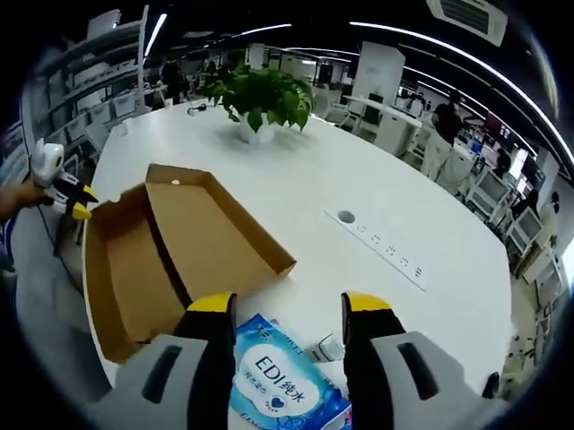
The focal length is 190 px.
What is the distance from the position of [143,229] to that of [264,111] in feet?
1.539

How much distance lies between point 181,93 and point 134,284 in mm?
5806

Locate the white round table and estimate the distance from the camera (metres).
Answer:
[377,193], 0.515 metres

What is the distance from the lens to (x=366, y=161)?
667 mm

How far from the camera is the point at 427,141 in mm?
1973

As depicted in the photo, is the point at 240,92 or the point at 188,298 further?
the point at 240,92

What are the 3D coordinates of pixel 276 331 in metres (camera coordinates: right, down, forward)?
(-0.014, 0.144, 0.195)

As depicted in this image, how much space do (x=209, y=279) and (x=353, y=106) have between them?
4711 mm

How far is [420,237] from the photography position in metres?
0.398

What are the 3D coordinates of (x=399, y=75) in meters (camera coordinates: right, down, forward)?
(3.060, -3.742, 3.501)

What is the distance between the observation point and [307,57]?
14.360 ft

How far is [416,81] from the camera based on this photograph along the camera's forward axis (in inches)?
143.77

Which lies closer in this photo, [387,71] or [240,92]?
[240,92]

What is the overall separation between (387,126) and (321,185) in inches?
107.39

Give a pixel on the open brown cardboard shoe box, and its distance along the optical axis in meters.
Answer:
[179,256], 0.208 meters

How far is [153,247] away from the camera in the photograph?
29.2 centimetres

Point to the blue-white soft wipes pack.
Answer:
(285,383)

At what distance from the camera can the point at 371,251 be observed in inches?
14.07

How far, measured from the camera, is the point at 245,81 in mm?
449

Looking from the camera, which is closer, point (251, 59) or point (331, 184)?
point (331, 184)
